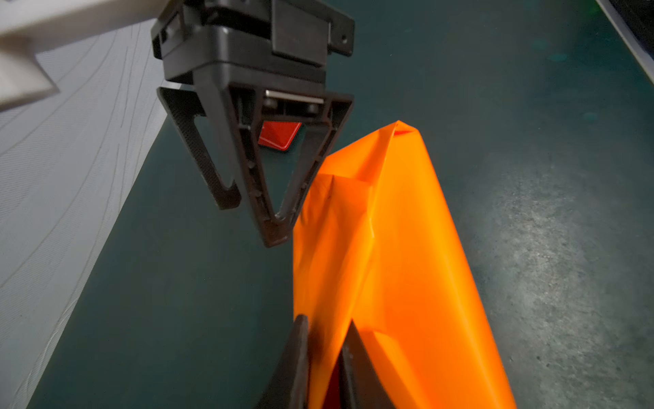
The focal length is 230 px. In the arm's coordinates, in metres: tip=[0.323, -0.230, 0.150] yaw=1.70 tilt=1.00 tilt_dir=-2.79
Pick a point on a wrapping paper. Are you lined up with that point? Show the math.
Wrapping paper: pixel (407, 265)
Going straight down, the gripper lands at: (324, 329)
Error right in the image ≈ 0.036 m
Error up in the image ≈ 0.025 m
Image right, in the arm's axes = (cos(yaw), sin(yaw)) = (cos(1.70), sin(1.70)) = (-0.129, 0.992)
Image up, in the arm's axes = (-sin(yaw), cos(yaw)) = (-0.992, -0.129)
Move = error right × image right + error up × image up = 0.036 × (-0.129, 0.992) + 0.025 × (-0.992, -0.129) = (-0.029, 0.032) m
New position = tip + move = (0.323, -0.230) + (-0.029, 0.032) = (0.294, -0.198) m
Length of the move = √((-0.029)² + 0.032²) = 0.043 m
Lined up (within 0.02 m)? 0.043 ≥ 0.02, so no
